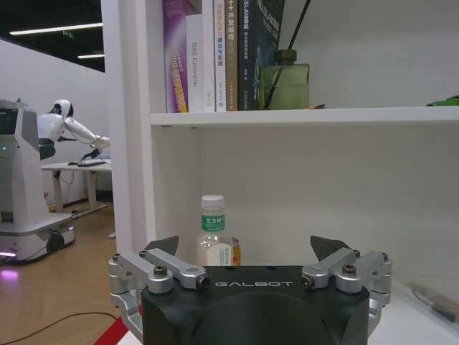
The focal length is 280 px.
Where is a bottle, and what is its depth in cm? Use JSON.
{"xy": [289, 78], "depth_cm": 51.1}
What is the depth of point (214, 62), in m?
0.480
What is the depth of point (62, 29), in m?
4.609
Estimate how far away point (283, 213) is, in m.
0.675
